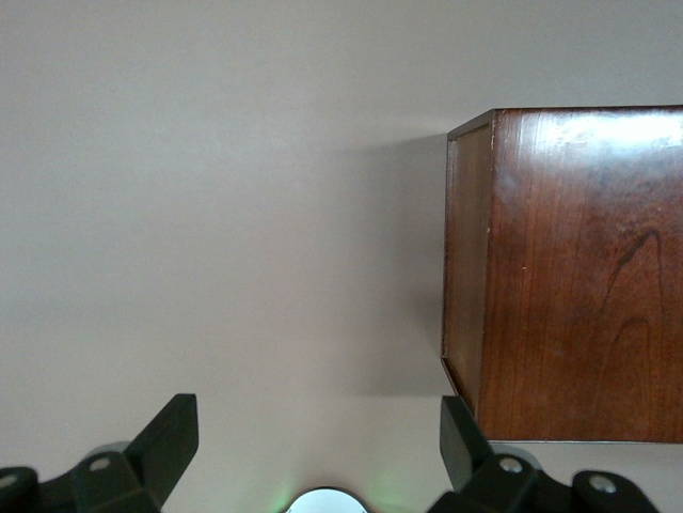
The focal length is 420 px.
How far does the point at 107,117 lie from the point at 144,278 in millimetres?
243

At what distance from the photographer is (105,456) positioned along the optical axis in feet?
0.361

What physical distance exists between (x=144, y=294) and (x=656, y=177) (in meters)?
0.675

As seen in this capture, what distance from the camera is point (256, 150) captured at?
1.967 feet

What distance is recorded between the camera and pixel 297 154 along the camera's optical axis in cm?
59.9

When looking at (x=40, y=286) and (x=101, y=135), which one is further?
(x=40, y=286)

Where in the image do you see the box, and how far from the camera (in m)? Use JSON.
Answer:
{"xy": [576, 268], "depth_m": 0.403}

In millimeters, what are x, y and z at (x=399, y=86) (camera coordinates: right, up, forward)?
(76, 244, 575)

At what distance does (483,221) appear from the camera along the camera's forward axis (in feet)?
1.359

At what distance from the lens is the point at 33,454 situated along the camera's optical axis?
710 millimetres

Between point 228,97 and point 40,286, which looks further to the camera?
point 40,286

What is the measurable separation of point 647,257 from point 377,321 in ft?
1.173

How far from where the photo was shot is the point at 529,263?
404 millimetres

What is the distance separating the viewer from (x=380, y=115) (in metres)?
0.583

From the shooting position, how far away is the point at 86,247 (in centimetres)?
63.6

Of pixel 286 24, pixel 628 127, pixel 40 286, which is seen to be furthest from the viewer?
pixel 40 286

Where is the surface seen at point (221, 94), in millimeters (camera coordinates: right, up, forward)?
(-176, 237, 586)

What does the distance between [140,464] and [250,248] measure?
1.718ft
